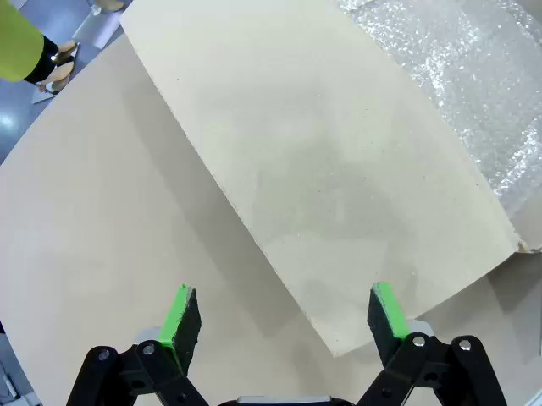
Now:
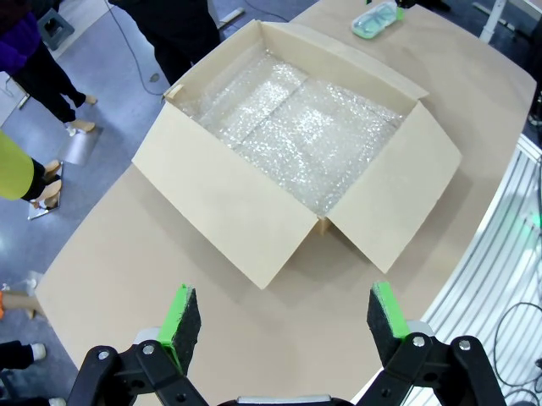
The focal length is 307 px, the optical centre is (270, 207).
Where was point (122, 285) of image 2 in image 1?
[70, 242]
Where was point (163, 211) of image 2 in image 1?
[161, 118]
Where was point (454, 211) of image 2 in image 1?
out of view
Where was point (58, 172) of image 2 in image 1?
[73, 54]
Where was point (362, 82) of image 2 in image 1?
out of view
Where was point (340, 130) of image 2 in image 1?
[510, 64]
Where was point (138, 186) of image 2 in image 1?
[127, 67]
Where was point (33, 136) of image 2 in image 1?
[55, 14]
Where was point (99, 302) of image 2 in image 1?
[37, 260]
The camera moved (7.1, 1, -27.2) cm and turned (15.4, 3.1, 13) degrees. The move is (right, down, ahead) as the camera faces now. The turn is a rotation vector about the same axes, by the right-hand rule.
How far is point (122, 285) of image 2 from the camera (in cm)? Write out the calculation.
In image 1: (70, 242)
Lens distortion: too large to triangulate
Depth by eye ~ 50.7 cm
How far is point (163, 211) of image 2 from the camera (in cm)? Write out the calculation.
In image 1: (161, 118)
Lens distortion: too large to triangulate
Depth by eye ~ 54.5 cm
